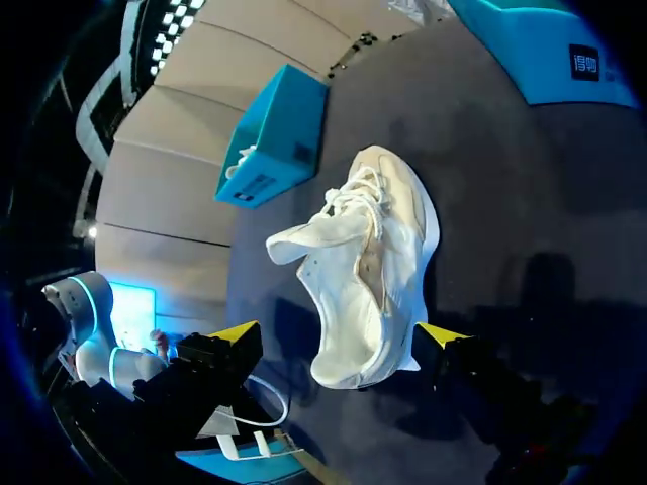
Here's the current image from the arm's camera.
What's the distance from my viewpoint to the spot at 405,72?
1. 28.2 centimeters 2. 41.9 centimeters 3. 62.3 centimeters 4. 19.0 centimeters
1
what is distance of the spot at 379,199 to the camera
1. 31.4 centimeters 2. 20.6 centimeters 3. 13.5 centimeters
2
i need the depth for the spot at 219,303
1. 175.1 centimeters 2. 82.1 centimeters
1
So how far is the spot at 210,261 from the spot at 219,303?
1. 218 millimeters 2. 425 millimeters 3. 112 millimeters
2
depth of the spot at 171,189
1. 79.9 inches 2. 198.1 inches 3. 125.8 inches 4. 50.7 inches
4
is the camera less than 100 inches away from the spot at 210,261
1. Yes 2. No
1
